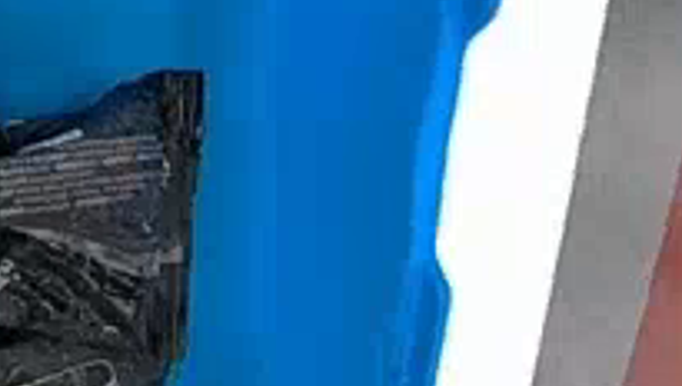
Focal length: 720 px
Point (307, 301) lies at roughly 27.6 cm from the camera.
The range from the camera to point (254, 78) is 25.8 cm.
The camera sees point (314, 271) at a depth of 27.1 cm.
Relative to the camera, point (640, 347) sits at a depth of 262.1 cm.
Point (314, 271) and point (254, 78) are 7.5 cm apart.
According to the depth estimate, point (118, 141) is 17.7 cm from the camera.
